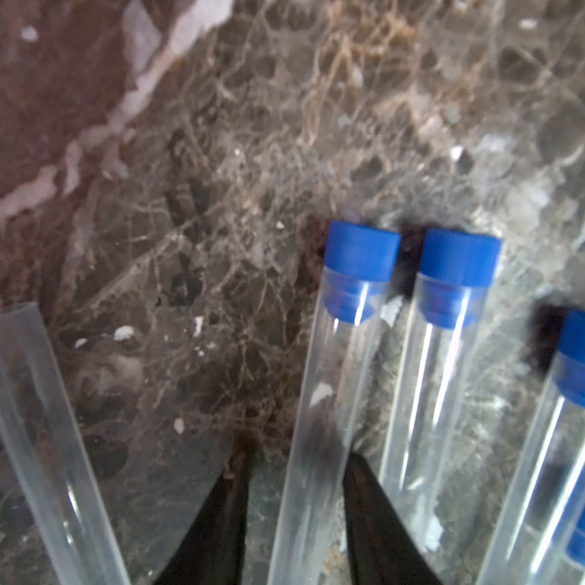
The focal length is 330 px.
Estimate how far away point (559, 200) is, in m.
0.079
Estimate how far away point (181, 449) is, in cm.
9.5
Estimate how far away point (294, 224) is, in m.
0.081
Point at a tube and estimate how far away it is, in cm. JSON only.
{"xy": [362, 248], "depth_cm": 7.1}
